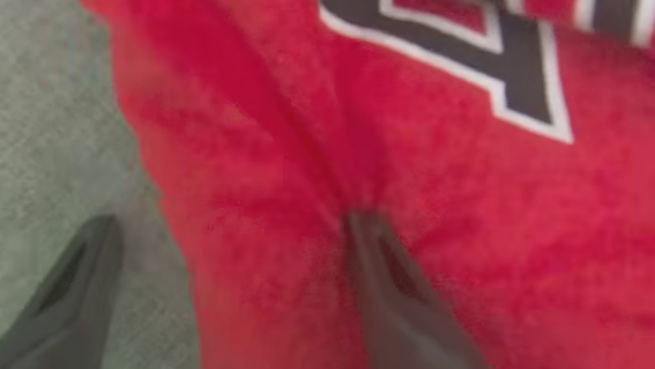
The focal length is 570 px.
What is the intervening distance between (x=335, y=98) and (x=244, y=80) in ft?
0.051

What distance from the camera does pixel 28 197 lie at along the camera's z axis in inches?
3.58

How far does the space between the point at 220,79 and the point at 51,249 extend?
0.133ft

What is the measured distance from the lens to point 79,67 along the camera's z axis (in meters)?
0.094

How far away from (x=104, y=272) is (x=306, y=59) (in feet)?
0.155

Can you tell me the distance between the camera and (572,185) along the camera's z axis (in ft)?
0.326

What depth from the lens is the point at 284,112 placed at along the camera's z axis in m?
0.092

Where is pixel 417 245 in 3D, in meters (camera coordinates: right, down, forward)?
(0.015, 0.011, 0.099)

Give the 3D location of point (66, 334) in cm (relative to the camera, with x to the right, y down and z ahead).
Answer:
(-3.6, 2.1, 7.4)

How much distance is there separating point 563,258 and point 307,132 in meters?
0.048

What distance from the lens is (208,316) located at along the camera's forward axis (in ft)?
0.303

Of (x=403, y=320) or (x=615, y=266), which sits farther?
(x=615, y=266)

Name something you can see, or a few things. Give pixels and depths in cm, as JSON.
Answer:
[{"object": "red cloth", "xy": [565, 253], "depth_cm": 10.0}]

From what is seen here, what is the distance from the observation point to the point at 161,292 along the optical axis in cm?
9.5

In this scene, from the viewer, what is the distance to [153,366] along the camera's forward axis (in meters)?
0.094

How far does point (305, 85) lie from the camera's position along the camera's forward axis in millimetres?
92

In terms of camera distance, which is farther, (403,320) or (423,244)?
(423,244)
